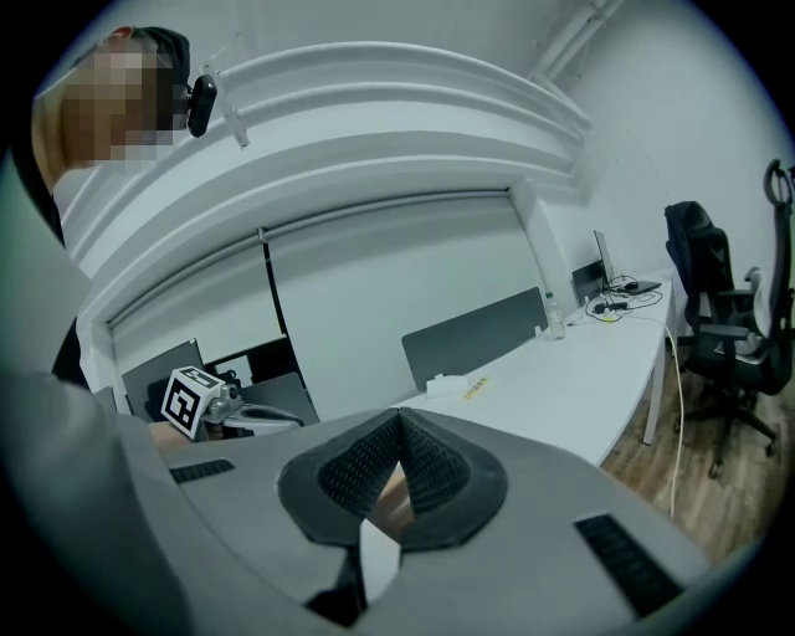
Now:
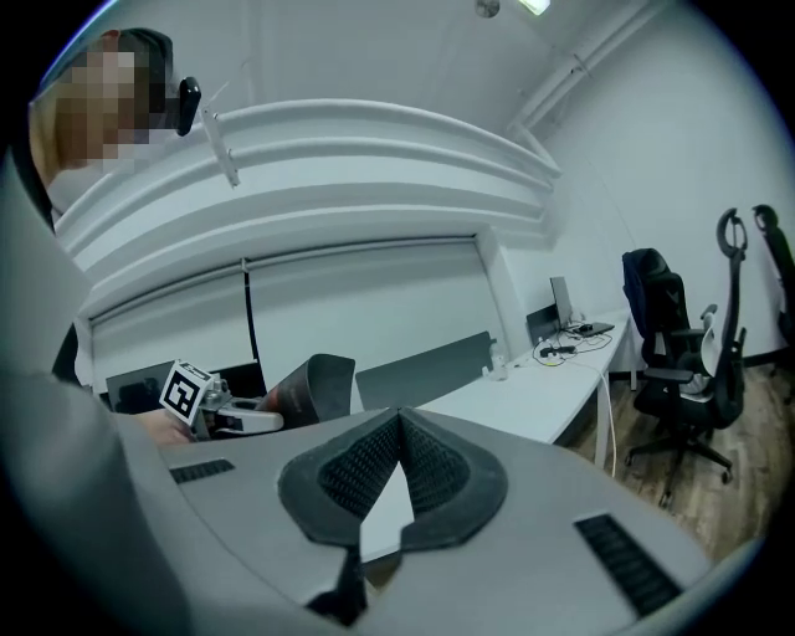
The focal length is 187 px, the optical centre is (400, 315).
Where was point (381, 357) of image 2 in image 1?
[425, 319]
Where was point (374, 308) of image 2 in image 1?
[410, 269]
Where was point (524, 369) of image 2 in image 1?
[580, 327]
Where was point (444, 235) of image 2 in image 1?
[475, 188]
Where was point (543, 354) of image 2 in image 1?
[598, 310]
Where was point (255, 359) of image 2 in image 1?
[283, 334]
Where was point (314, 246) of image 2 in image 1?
[337, 207]
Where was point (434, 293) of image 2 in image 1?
[472, 250]
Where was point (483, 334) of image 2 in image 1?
[533, 291]
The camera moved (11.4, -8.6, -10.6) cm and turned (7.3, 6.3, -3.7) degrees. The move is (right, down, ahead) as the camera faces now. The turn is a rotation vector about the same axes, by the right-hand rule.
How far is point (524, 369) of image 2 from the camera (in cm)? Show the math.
Same point in image 1: (580, 327)
Lens distortion: too large to triangulate
Depth: about 90.5 cm
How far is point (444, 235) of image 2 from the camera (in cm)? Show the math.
Same point in image 1: (475, 188)
Lens distortion: too large to triangulate
Depth: about 144.2 cm
